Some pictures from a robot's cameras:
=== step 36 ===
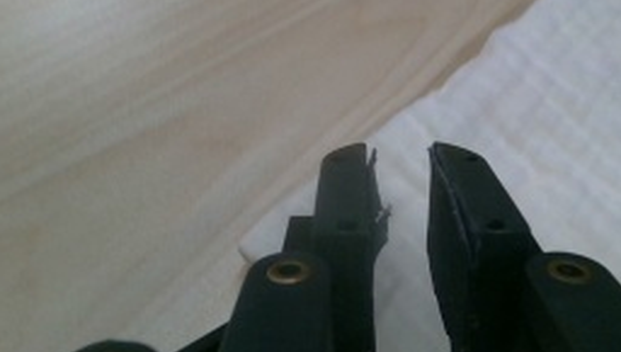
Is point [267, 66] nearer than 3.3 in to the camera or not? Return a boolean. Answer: false
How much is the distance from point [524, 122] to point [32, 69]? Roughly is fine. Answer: About 6 in, straight-line.
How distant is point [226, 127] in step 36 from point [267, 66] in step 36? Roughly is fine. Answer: That's roughly 1 in.
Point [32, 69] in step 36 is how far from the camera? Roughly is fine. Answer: I'd estimate 6 in.
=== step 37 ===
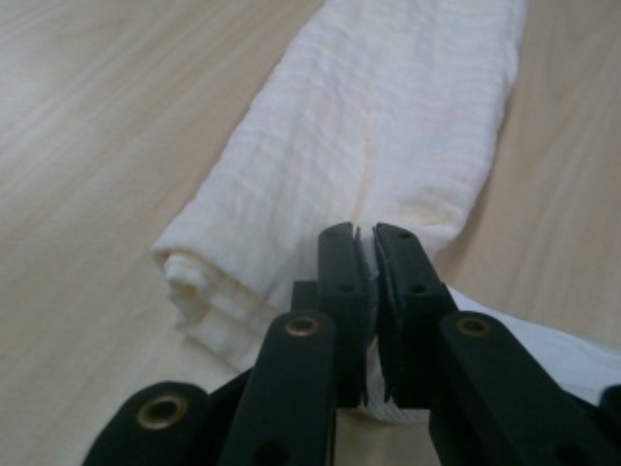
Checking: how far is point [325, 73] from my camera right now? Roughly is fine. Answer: About 6 in.
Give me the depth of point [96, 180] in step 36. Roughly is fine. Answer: It's roughly 5 in from the lens.
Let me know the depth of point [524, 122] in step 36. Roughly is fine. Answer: Approximately 6 in.
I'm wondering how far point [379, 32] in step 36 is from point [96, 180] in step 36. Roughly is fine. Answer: Straight line: 4 in.
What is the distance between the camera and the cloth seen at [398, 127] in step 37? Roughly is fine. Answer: 6 in or so.
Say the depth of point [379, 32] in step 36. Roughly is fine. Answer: Its depth is about 7 in.
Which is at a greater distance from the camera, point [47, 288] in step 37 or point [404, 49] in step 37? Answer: I'd go with point [404, 49] in step 37.
